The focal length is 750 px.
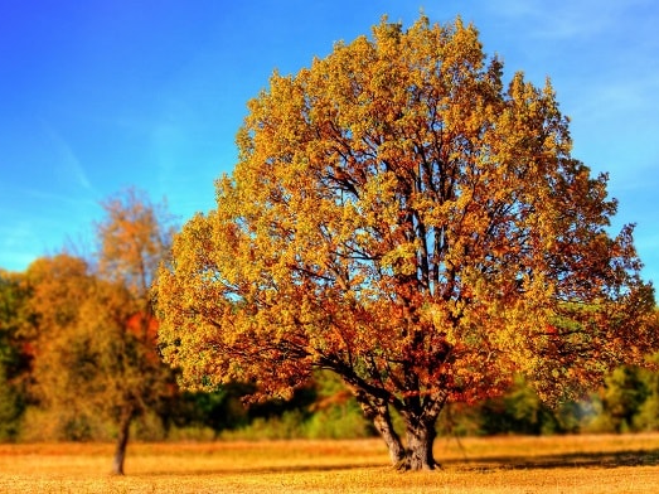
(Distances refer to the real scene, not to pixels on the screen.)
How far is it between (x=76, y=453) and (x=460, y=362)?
1592 inches

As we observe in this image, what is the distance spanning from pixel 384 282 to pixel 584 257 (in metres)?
8.42

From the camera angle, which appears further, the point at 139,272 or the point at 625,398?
the point at 625,398

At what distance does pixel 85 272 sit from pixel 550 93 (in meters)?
31.2

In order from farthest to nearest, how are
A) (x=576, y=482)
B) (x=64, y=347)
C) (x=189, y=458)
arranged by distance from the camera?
(x=189, y=458), (x=64, y=347), (x=576, y=482)

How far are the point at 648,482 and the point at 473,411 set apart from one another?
33.1 meters

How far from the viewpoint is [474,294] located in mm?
28239

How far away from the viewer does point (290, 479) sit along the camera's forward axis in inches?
1277

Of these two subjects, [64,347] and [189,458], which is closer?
[64,347]

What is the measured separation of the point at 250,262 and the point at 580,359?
14.6 m

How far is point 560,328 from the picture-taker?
3257 centimetres

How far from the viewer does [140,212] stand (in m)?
46.4

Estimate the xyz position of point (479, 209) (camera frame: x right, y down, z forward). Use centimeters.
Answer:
(601, -149, 3021)

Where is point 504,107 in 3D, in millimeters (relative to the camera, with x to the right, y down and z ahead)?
(7373, -5862, 31725)

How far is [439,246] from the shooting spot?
32.4 m

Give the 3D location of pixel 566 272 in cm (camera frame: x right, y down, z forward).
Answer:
(990, 108, 3149)

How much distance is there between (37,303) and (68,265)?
22.6 meters

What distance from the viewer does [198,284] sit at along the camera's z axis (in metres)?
31.2

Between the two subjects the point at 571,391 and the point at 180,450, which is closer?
the point at 571,391

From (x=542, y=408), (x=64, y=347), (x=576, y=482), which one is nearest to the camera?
(x=576, y=482)

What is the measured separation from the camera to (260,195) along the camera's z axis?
3169 cm

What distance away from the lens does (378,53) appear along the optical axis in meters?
32.5

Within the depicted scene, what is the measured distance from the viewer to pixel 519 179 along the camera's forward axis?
29.3 m
